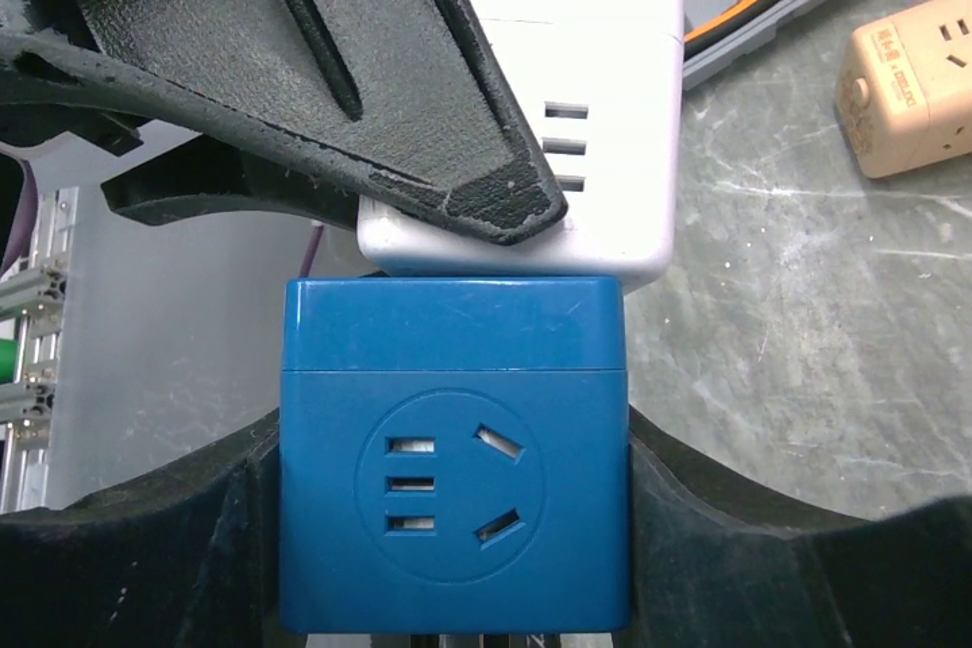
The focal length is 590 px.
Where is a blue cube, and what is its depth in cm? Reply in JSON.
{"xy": [454, 377], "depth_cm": 9.6}
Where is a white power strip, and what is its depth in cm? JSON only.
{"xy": [589, 53], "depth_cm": 10.0}
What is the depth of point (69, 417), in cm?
56.4
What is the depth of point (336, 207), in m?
0.161
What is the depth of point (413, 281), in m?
0.098
